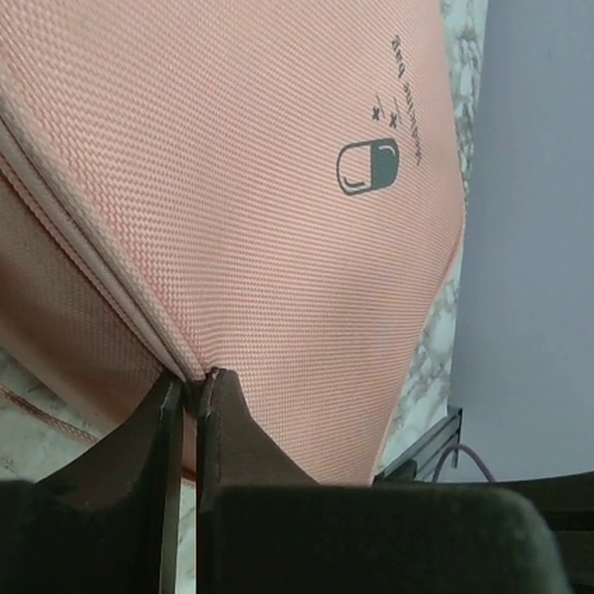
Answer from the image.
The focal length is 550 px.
Camera view: the pink fabric at (135, 135) left or right of the gripper?
Options: right | left
Answer: left
Robot, how far forward along the gripper's axis is the pink fabric at (135, 135) from your fingertips?
Options: 61 millimeters | 38 millimeters | 23 millimeters
Answer: 23 millimeters
